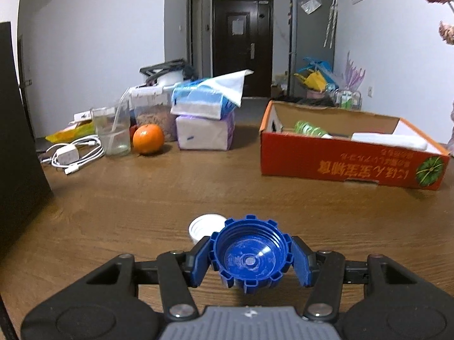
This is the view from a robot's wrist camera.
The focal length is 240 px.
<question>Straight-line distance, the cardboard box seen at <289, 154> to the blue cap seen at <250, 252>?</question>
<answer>207 millimetres.</answer>
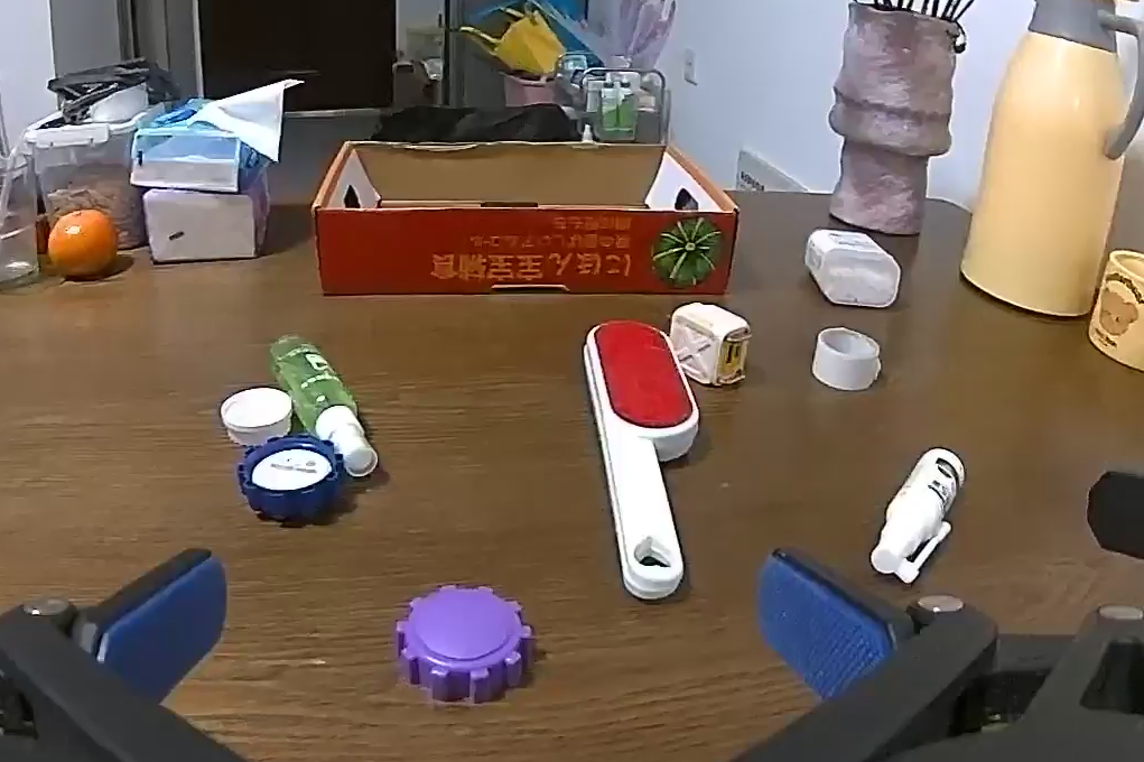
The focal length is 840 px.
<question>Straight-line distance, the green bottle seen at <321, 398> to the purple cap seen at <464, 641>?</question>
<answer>185 millimetres.</answer>
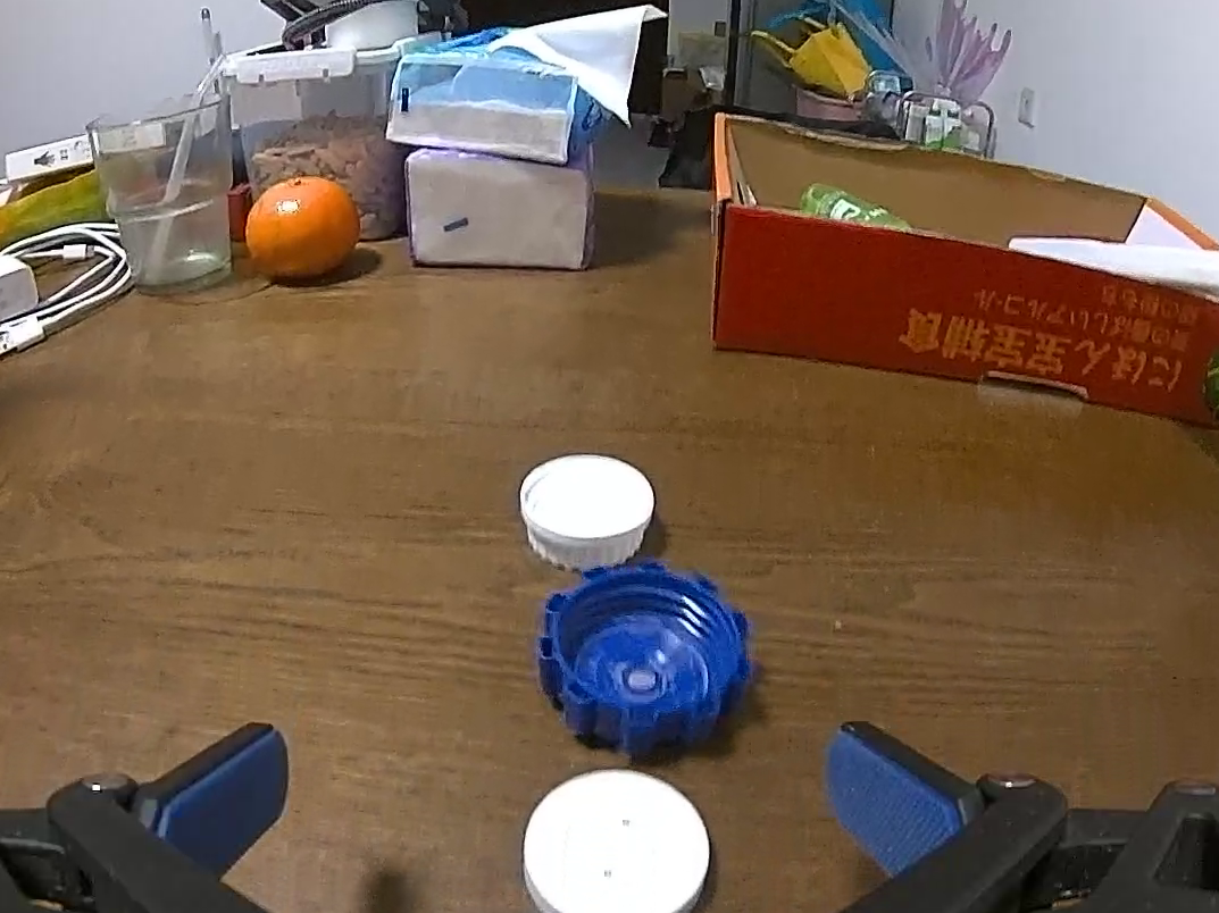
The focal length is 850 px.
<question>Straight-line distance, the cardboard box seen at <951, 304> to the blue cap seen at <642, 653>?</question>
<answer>230 millimetres.</answer>
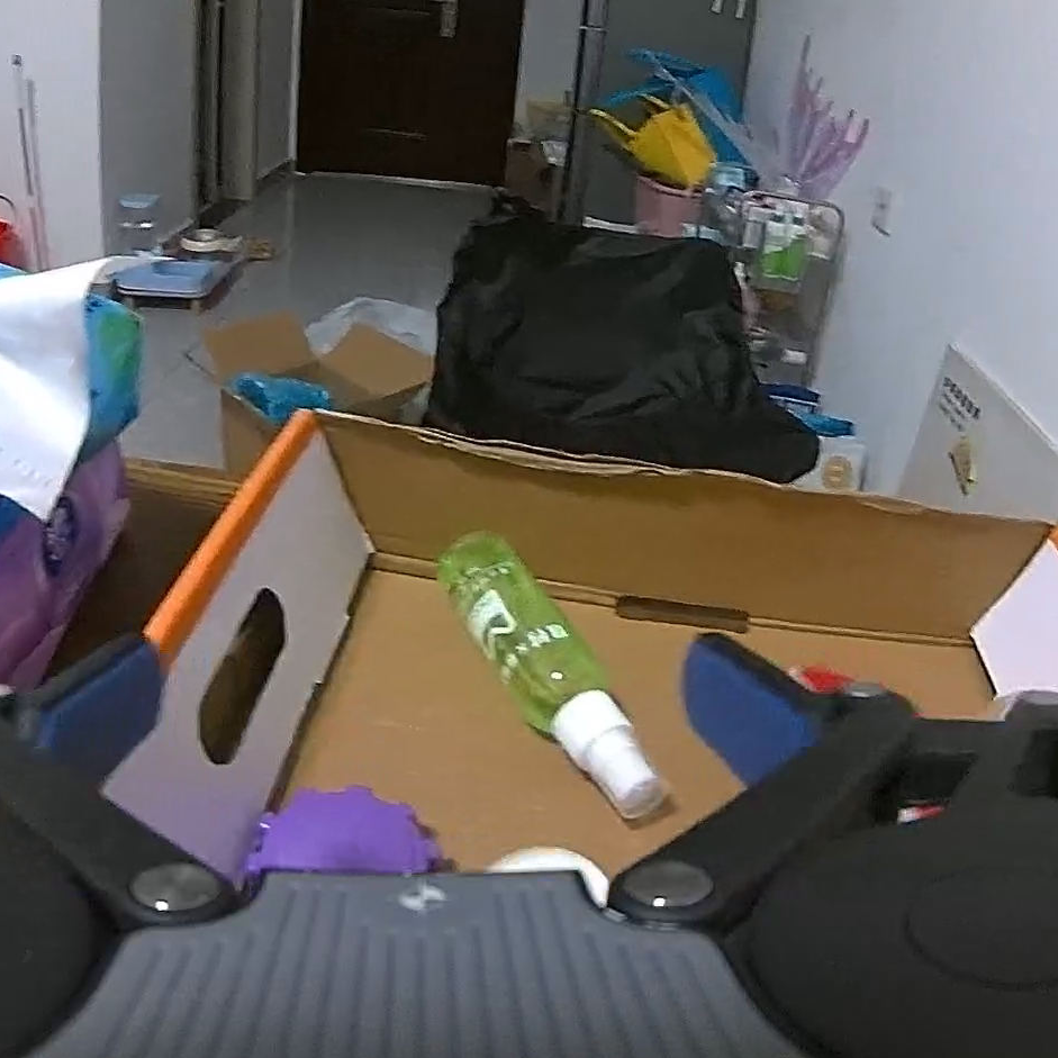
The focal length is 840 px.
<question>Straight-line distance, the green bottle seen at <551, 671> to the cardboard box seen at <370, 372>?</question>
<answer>1442 millimetres.</answer>
